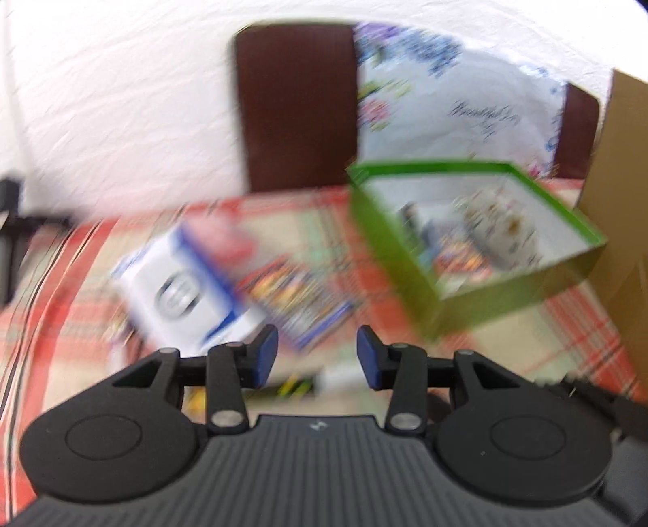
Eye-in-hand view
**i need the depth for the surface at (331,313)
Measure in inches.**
9.4 in.

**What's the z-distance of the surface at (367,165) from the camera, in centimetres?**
33.9 cm.

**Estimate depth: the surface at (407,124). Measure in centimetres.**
40.0 cm.

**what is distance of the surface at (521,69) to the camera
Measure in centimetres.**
35.7 cm.

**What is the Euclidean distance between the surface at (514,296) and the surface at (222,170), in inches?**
15.8 in.

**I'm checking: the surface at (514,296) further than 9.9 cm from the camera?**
Yes.

